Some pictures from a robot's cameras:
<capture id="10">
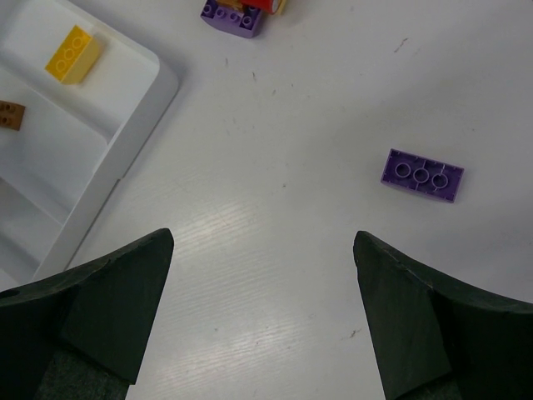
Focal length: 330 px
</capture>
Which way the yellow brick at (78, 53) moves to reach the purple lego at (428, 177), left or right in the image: right.
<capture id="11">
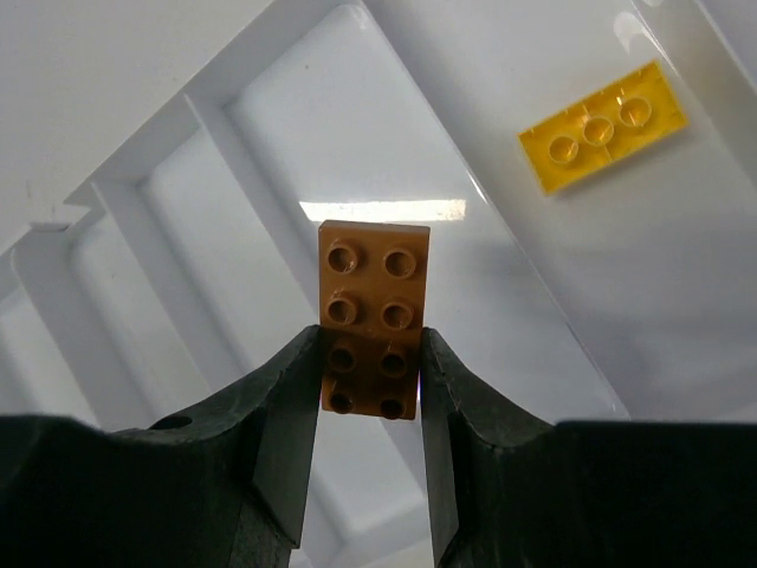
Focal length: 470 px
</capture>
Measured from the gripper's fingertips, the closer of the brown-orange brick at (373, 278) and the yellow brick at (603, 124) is the brown-orange brick.
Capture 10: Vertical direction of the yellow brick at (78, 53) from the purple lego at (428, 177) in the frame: up
